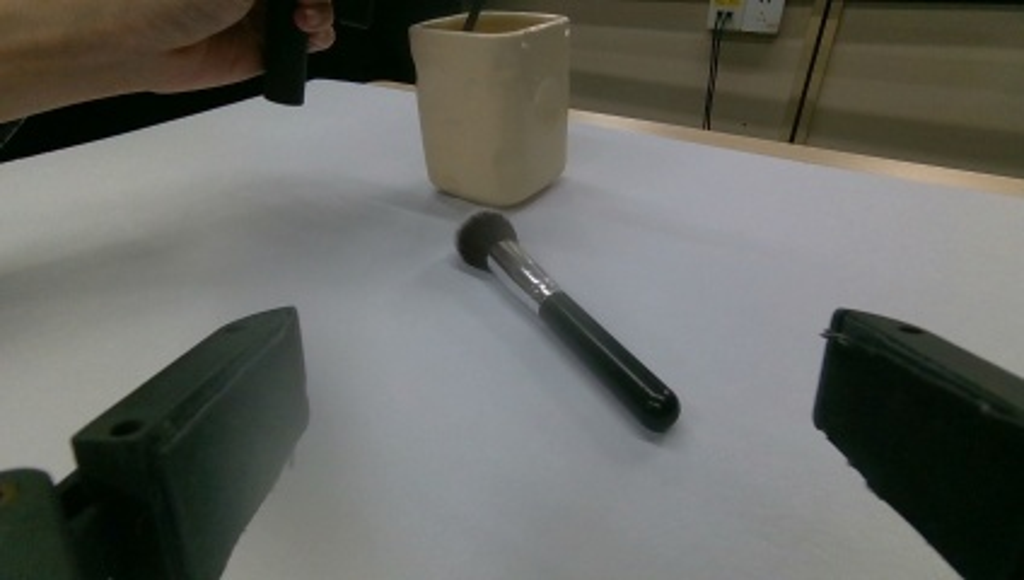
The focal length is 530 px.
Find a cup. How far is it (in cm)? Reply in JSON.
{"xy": [491, 68], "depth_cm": 29.7}
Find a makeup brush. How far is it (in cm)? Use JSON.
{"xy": [491, 252], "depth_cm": 28.0}
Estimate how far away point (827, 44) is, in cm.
125.0
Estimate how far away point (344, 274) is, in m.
0.295
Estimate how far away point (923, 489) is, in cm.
7.0
